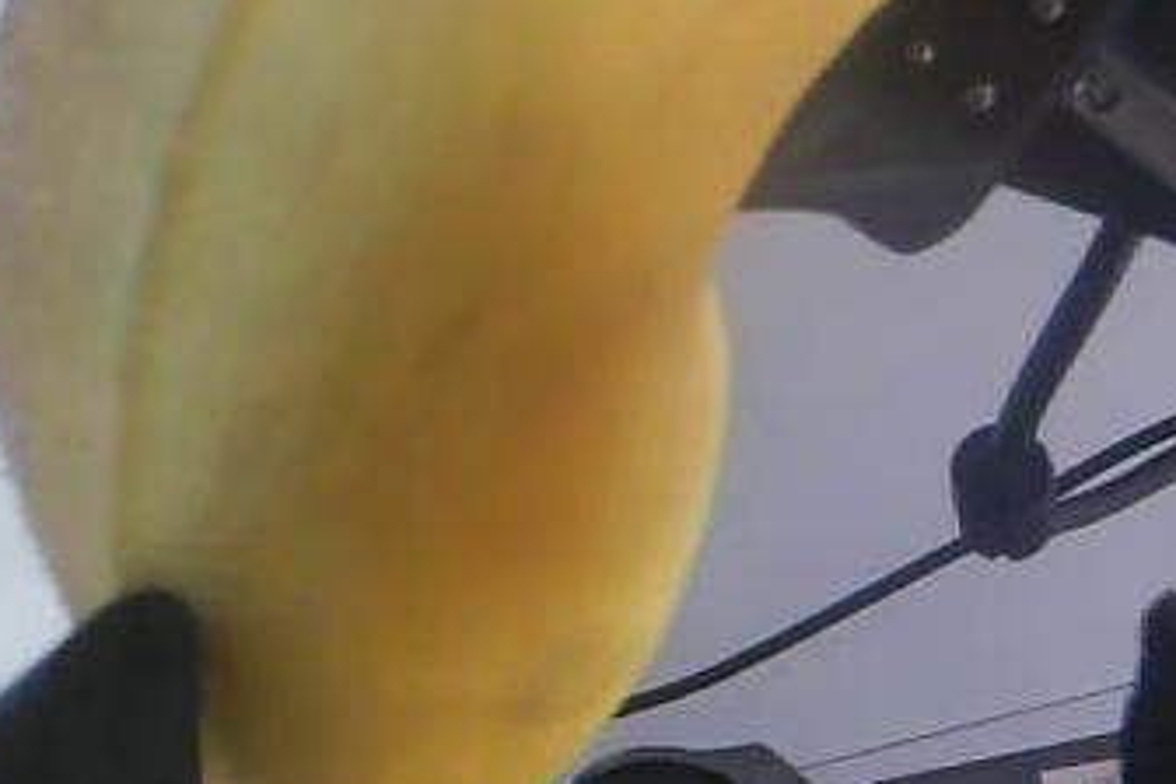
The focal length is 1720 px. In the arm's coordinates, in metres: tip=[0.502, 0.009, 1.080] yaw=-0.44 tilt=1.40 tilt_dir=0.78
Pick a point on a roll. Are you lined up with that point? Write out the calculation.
Roll: at (530, 117)
Where the gripper would land if lowered straight down: (455, 778)
Gap right in the image ≈ -0.044 m, ignoring height (the point only appears right of the landing spot because of the viewpoint)
Gap up in the image ≈ 0.011 m
Image right, in the arm's axes = (cos(yaw), sin(yaw)) = (cos(-0.44), sin(-0.44)) = (0.905, -0.426)
Image up, in the arm's axes = (-sin(yaw), cos(yaw)) = (0.426, 0.905)
Move = gap right · image right + gap up · image up = -0.044 · (0.905, -0.426) + 0.011 · (0.426, 0.905) = (-0.035, 0.029) m
Goal = tip + move = (0.502, 0.009) + (-0.035, 0.029) = (0.467, 0.038) m
Length of the move = √((-0.035)² + 0.029²) = 0.045 m
Lined up (within 0.02 m)? 0.045 ≥ 0.02, so no
